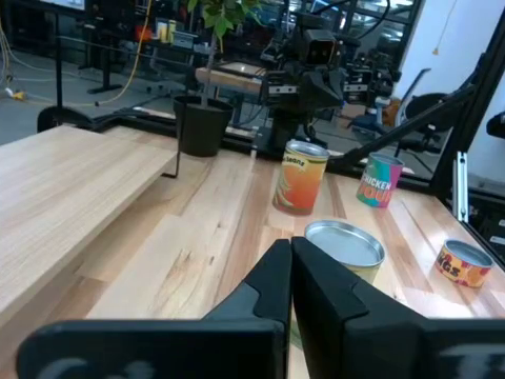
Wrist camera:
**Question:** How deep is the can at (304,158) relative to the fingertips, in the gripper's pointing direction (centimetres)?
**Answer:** 38.2

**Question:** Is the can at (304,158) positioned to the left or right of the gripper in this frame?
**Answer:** right

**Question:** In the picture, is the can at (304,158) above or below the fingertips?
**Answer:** above

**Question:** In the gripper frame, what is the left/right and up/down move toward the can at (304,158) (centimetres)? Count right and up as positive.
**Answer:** [5.6, -6.5]

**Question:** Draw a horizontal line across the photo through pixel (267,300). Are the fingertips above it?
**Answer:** yes

